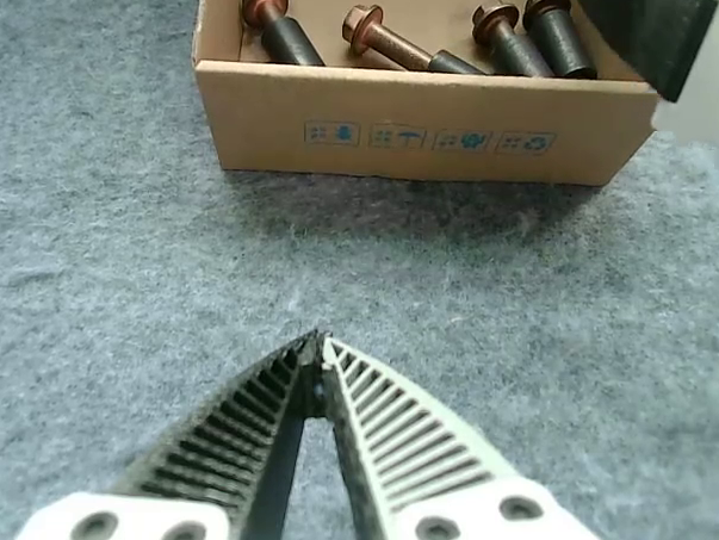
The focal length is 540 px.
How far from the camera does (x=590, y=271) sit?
7.69 inches

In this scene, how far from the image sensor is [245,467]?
88 mm

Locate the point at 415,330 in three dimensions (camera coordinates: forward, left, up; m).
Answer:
(0.181, -0.019, -0.020)

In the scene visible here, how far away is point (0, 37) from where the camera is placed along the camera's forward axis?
22.6cm

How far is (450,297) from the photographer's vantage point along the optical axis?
187 millimetres

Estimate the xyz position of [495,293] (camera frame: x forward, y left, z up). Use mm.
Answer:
(189, -47, -8)

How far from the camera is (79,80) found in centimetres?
21.8

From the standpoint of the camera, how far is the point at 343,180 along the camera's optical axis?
205mm

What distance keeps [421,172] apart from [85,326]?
128 mm

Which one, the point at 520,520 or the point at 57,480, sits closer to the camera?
the point at 520,520

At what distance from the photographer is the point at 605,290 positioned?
0.192m

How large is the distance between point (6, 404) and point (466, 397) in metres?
0.142

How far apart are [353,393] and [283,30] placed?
0.161m

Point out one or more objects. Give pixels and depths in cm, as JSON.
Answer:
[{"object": "box", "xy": [411, 135], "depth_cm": 18.4}]

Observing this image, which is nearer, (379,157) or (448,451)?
(448,451)

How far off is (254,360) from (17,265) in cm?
8.8

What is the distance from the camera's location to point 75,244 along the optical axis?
18.6cm

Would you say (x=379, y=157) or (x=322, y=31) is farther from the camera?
(x=322, y=31)
